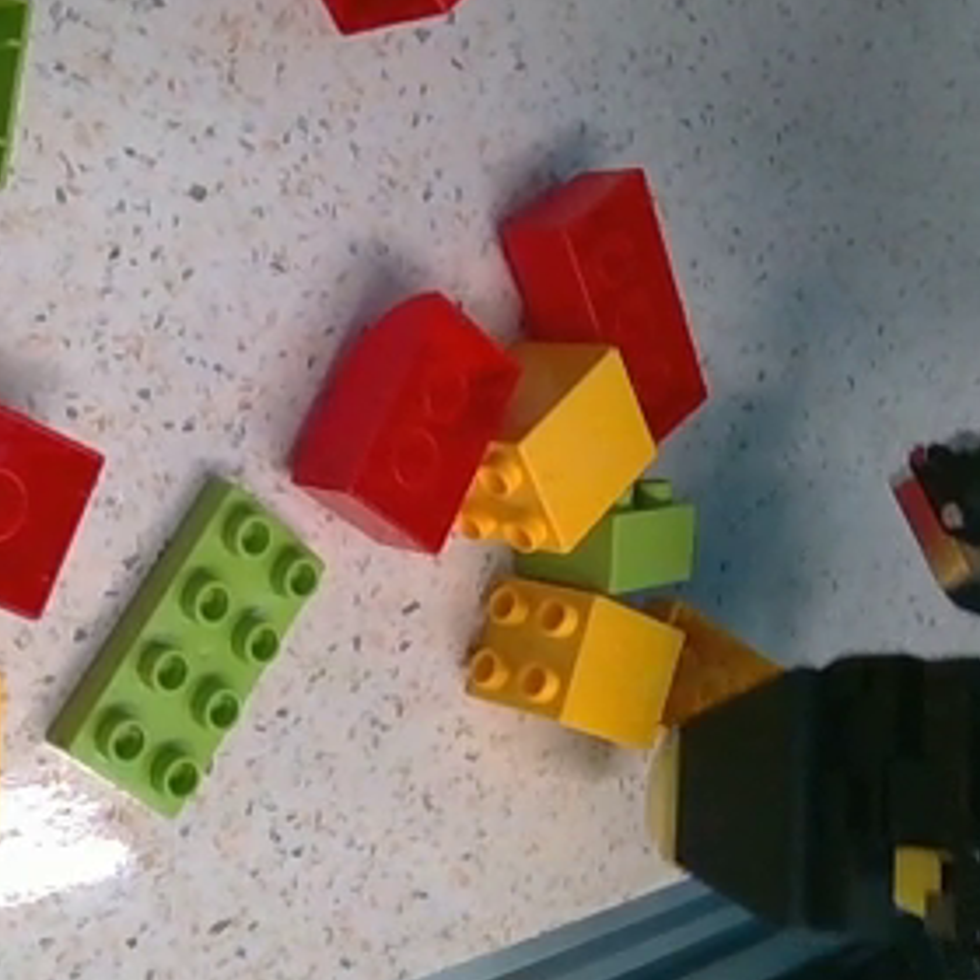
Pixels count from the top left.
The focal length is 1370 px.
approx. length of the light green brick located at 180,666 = 61 mm
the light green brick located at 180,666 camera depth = 271 mm
